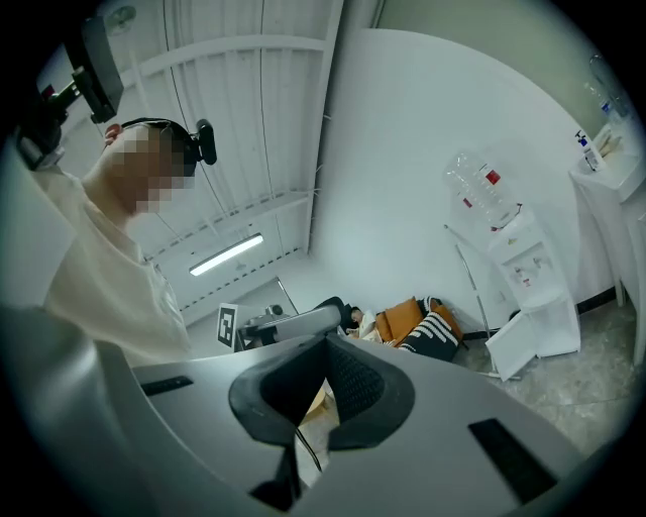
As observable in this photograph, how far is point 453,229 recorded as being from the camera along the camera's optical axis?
944 millimetres

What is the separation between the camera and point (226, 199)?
1755 millimetres

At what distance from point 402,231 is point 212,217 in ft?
7.894

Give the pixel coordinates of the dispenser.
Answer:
(520,267)

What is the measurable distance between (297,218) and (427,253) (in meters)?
2.473

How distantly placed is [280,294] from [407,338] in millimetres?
3269

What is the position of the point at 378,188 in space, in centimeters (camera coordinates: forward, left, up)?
(141.6, -54.4, 72.7)

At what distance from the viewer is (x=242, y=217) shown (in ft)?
6.724

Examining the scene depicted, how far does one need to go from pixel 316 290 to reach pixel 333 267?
82.3 centimetres

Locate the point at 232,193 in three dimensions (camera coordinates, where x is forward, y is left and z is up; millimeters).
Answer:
(1744, 1211, 880)

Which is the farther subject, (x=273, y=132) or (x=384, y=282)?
(x=384, y=282)

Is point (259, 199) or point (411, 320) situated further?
point (259, 199)

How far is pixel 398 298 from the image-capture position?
1884mm

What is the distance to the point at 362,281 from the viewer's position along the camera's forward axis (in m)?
2.497

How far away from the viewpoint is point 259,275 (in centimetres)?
376.3

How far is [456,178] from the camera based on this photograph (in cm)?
60.4

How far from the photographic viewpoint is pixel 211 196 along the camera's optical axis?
157.5 centimetres
